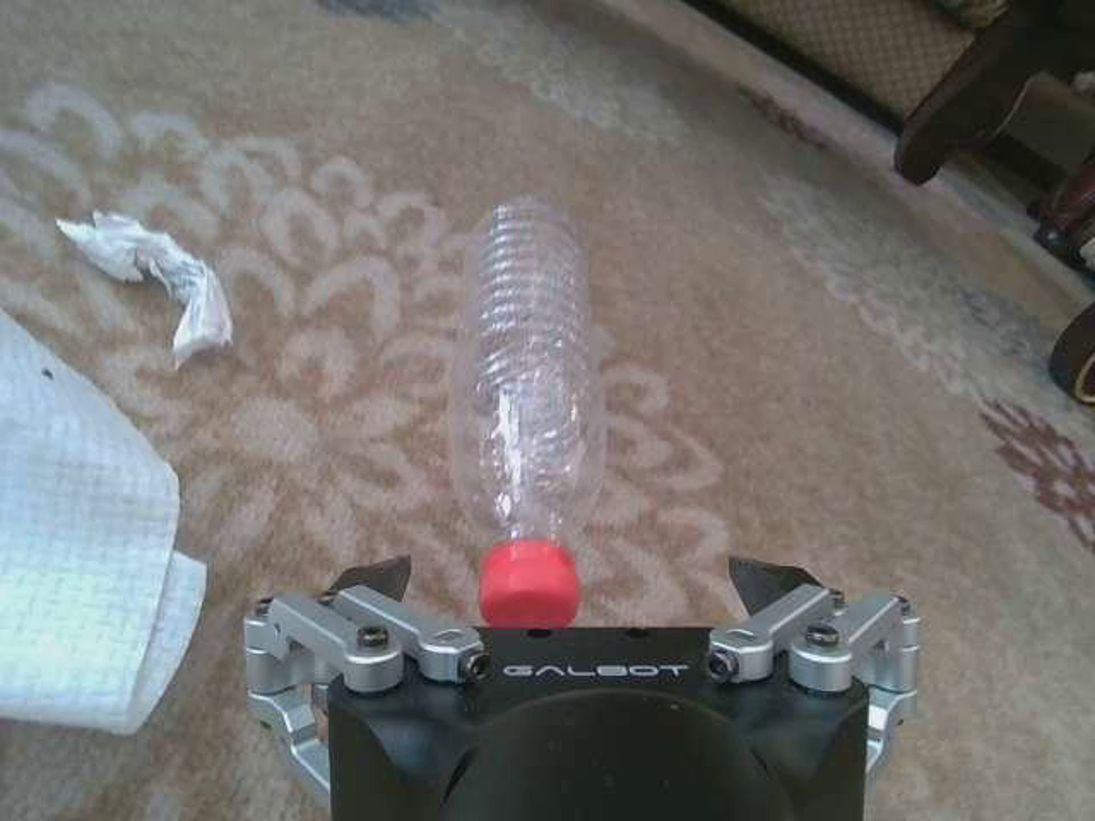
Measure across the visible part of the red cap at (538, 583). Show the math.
Actual span ≈ 3.1 cm
Edges: (479, 583), (579, 583)
Span in pixels = 579 - 479 = 100 px
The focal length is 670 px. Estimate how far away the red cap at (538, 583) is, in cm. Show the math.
Distance = focal length · actual span / span in pixels = 670 · 3.1 / 100 = 20.8 cm
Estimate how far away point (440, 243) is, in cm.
38.6
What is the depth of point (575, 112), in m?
0.659
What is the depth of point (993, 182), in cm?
193.5
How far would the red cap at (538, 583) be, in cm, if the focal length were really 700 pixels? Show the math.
Distance = focal length · actual span / span in pixels = 700 · 3.1 / 100 = 21.7 cm
